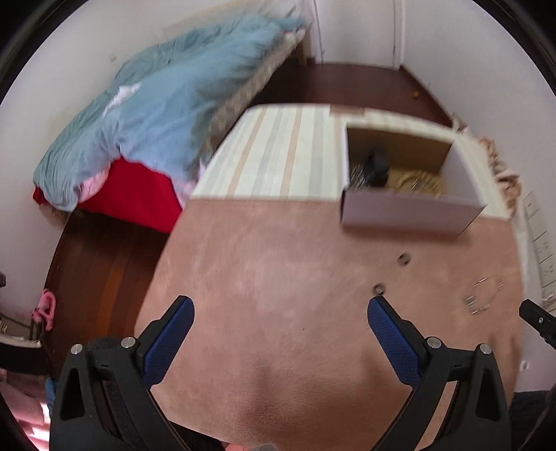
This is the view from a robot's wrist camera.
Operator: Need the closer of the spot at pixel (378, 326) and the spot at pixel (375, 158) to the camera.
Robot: The spot at pixel (378, 326)
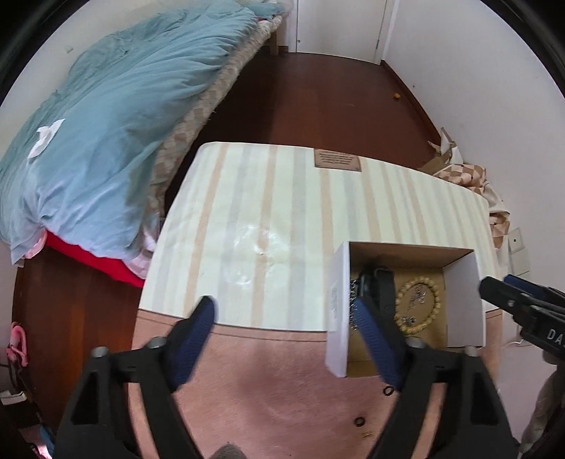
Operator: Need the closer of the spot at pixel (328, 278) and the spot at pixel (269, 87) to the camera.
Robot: The spot at pixel (328, 278)
